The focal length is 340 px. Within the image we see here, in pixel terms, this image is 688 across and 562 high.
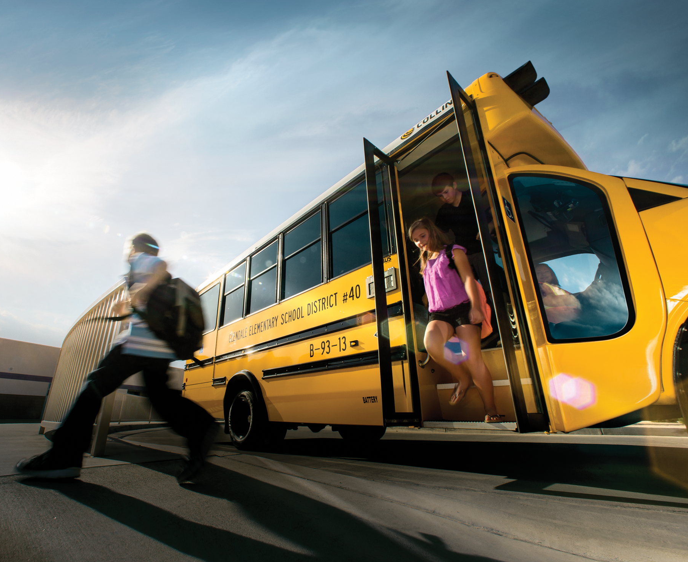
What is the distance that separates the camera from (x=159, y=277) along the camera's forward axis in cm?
218

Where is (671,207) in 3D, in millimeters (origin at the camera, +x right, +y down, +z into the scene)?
(1931, -427, 2091)

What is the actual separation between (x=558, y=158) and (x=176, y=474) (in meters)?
3.90

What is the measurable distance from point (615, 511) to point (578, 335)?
0.96 meters

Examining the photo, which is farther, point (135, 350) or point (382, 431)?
point (382, 431)

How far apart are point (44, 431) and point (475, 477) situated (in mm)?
5526

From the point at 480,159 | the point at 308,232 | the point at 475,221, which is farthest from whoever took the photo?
the point at 308,232

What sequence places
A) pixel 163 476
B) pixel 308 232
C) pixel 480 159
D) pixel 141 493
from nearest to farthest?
pixel 141 493, pixel 163 476, pixel 480 159, pixel 308 232

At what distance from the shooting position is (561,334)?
226cm

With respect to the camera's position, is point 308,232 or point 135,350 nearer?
point 135,350

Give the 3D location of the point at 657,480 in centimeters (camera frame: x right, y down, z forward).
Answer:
(210, 134, 231)

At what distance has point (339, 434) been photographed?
7.11 m

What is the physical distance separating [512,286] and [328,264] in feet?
5.83

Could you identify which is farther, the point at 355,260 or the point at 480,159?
the point at 355,260

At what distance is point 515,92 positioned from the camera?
2.90 m

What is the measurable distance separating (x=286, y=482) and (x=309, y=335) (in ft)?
5.05

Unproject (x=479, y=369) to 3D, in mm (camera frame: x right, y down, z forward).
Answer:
(977, 643, 2487)

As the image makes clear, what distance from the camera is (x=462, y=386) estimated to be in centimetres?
261

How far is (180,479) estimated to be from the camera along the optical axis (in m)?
1.93

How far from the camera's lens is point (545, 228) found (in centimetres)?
358

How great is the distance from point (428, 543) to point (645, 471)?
238 cm

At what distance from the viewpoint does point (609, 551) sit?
1.26 meters

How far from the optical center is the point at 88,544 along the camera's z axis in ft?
3.81
